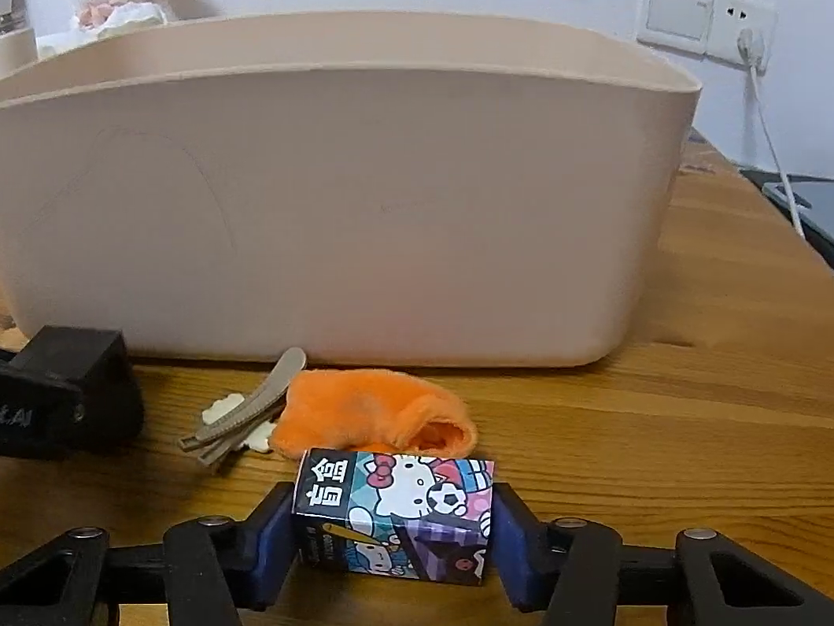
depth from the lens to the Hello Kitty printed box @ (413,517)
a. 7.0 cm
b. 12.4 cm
b
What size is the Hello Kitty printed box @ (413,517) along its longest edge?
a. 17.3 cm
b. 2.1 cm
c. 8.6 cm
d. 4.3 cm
d
